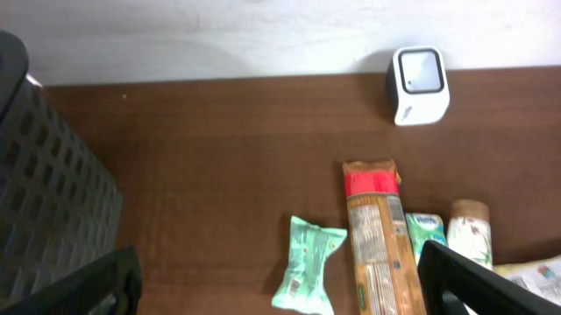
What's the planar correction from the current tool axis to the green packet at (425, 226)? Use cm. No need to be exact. 21 cm to the right; 20 cm down.
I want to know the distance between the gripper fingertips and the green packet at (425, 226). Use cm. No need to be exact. Approximately 40 cm.
